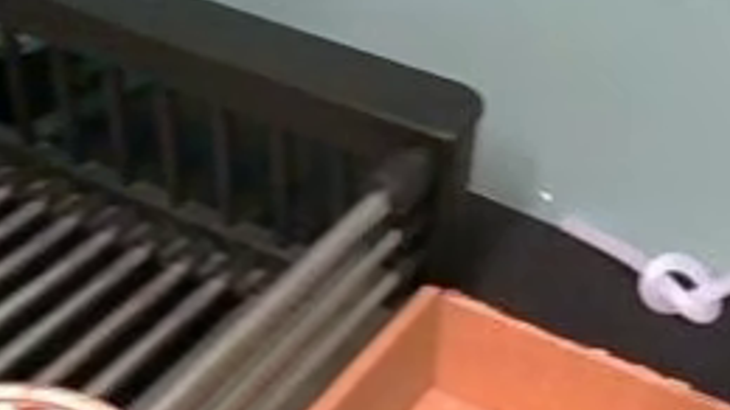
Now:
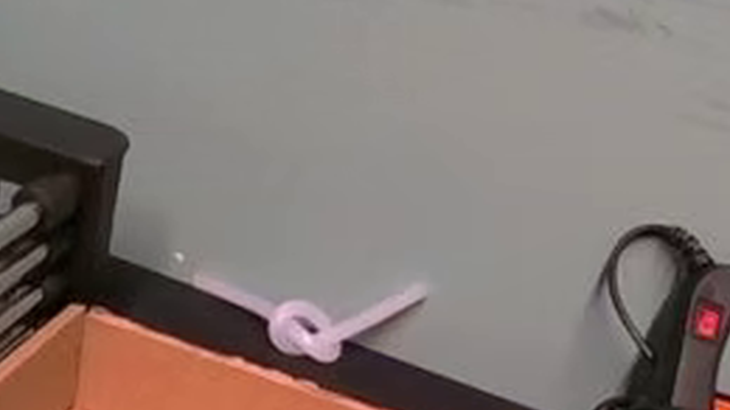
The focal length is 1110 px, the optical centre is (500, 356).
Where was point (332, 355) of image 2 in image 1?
[711, 314]
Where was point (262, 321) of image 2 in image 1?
[632, 274]
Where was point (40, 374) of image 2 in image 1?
[396, 367]
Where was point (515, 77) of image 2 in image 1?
out of view
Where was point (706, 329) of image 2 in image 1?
out of view
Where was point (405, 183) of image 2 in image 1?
out of view
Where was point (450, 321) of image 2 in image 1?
out of view
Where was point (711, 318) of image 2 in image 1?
out of view
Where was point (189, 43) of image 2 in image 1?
out of view
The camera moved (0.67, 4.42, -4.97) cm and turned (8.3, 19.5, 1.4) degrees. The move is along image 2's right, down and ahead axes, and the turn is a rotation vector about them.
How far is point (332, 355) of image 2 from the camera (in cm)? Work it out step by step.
Match in image 1: (711, 314)
Lens distortion: small
Without the rotation = (711, 314) rotated by (-8.3, -19.5, -1.4) degrees = (330, 476)
Parallax in y = 476 - 355 = 121 px
Pixels from centre = 476 - 356 = 120 px
Depth = (focal length × move down - pixels from centre × move ahead) / parallax = (1110 × 4.42 - 120 × (-4.97)) / 121 = (4906.2 - (-596.4)) / 121 = 5502.6 / 121 = 45.5 cm
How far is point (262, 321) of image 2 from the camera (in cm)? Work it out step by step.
Match in image 1: (632, 274)
Lens distortion: small
Without the rotation = (632, 274) rotated by (-8.3, -19.5, -1.4) degrees = (249, 438)
Parallax in y = 438 - 321 = 117 px
Pixels from centre = 438 - 356 = 82 px
Depth = (focal length × move down - pixels from centre × move ahead) / parallax = (1110 × 4.42 - 82 × (-4.97)) / 117 = (4906.2 - (-407.54)) / 117 = 5313.74 / 117 = 45.4 cm
